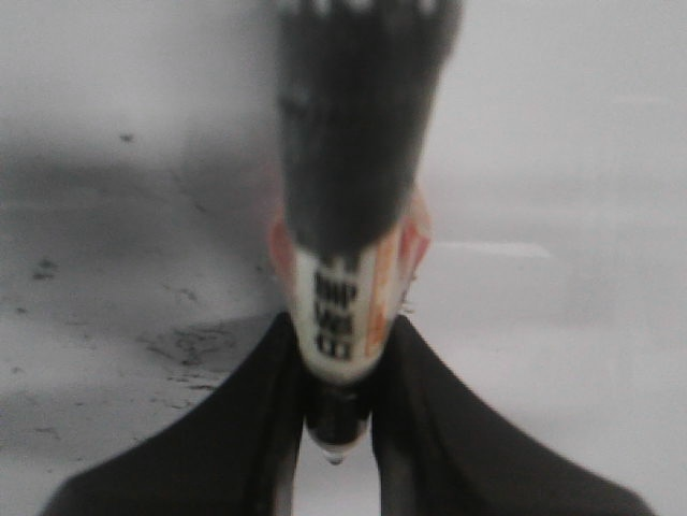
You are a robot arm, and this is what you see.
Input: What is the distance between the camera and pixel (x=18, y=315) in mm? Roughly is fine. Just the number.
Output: 122
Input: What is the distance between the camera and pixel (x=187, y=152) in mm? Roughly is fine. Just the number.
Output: 94
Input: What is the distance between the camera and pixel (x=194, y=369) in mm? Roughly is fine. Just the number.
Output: 133
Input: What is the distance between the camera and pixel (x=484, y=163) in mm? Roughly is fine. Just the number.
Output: 96
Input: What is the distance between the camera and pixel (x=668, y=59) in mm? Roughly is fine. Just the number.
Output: 86
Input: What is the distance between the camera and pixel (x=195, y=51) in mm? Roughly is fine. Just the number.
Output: 83
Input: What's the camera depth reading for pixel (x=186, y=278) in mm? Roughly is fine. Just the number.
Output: 114
